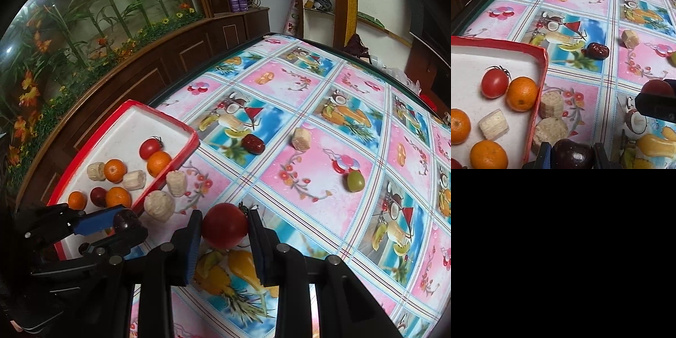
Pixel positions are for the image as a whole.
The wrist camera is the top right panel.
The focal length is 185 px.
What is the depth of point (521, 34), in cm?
26.0
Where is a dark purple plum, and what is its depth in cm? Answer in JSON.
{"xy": [572, 159], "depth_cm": 10.6}
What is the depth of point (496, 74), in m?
0.183
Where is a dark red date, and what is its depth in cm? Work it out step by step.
Position in the image: (598, 50)
Opposite edges: (586, 48), (608, 55)
Size in the image = √((608 − 586)² + (55 − 48)²) = 23 px
Physical size ≈ 3.2 cm
Distance = focal length × physical size / size in the image = 185 × 3.2 / 23 = 25.7 cm
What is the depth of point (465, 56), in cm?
22.0
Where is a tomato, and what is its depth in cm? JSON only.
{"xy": [658, 86], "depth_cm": 14.1}
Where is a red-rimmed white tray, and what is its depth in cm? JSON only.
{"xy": [460, 64], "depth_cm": 21.2}
